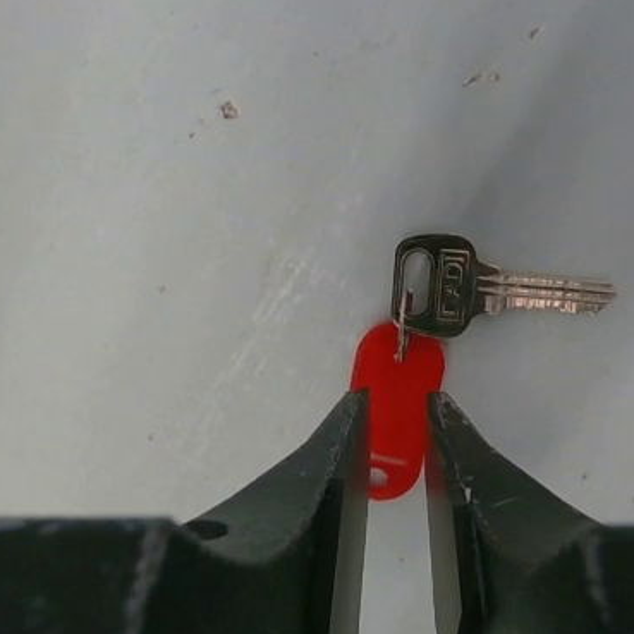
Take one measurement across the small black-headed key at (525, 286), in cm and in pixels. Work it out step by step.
Real size ≈ 5.2 cm
Edge pixels: (394, 286), (612, 286)
Size in pixels = 612 − 394 = 218 px
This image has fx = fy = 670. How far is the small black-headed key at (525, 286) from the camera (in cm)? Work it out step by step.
Depth = focal length × real size / size in pixels = 670 × 5.2 / 218 = 16.0 cm
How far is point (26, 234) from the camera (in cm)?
16.8
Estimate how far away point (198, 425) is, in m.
0.177
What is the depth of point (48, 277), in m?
0.170
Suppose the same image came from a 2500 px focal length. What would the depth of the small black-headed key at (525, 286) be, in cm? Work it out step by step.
Depth = focal length × real size / size in pixels = 2500 × 5.2 / 218 = 59.6 cm
